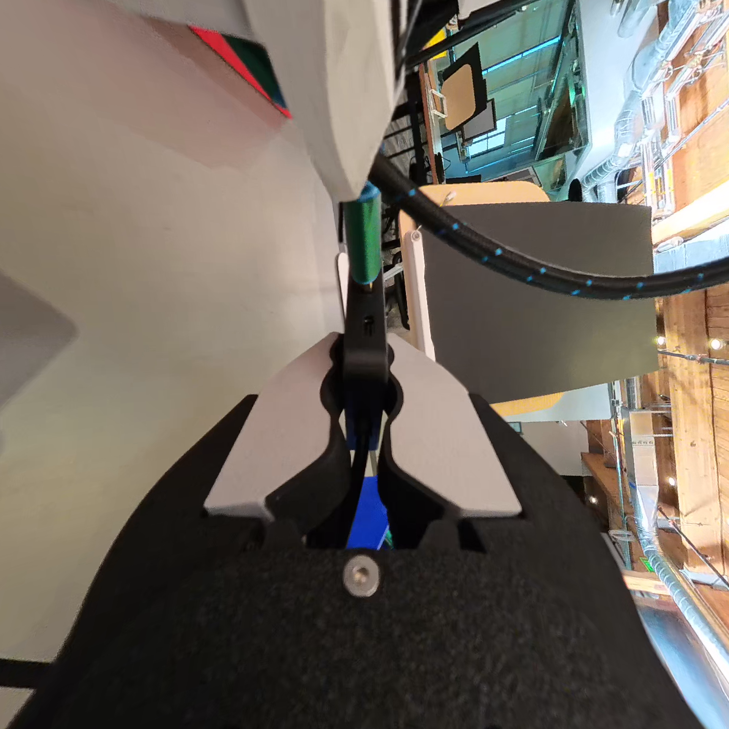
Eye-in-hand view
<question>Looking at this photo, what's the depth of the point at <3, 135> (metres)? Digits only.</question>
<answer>0.151</answer>
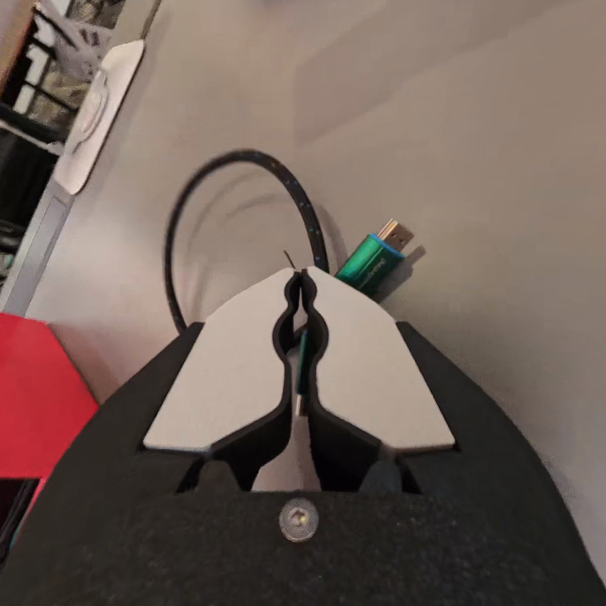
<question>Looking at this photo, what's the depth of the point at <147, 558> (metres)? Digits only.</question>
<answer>0.046</answer>
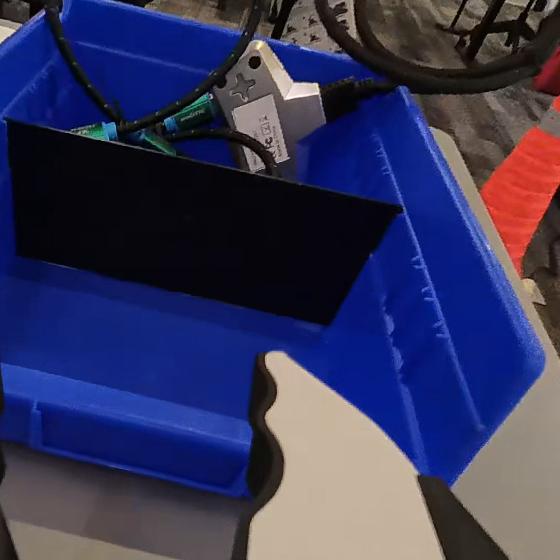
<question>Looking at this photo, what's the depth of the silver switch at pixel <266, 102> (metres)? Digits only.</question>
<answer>0.395</answer>
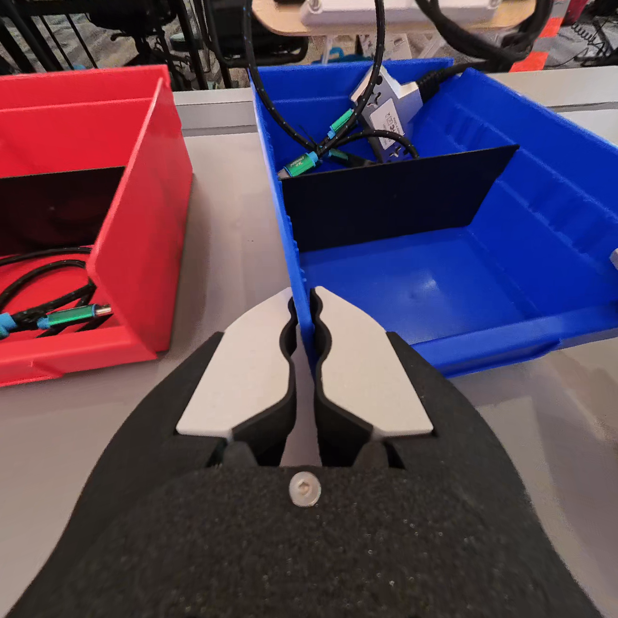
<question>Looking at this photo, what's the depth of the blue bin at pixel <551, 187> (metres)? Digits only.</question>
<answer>0.189</answer>
